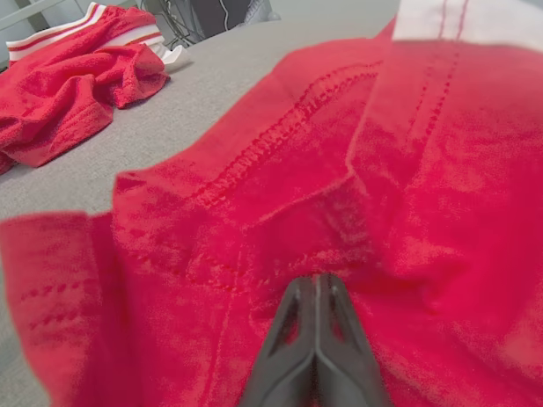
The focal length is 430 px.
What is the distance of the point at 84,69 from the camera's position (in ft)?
1.223

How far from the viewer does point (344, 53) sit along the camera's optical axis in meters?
0.114

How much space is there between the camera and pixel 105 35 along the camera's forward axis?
0.397 m

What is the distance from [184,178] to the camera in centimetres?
11.3

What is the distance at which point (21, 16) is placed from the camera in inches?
95.20

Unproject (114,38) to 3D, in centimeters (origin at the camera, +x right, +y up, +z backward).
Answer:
(-13.3, 14.0, -39.7)

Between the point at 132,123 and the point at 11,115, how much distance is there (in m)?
0.076

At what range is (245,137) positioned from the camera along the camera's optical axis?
0.366 ft

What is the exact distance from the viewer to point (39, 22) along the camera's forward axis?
2.443m

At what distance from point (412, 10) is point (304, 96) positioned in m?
0.033

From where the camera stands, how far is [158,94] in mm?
370

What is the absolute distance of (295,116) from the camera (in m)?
0.108

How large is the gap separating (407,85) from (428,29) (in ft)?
0.049

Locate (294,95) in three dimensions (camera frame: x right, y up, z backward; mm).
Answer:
(6, 26, -110)

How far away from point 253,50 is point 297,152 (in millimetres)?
315

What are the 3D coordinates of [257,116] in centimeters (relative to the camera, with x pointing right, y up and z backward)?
(-0.3, 2.2, -11.3)
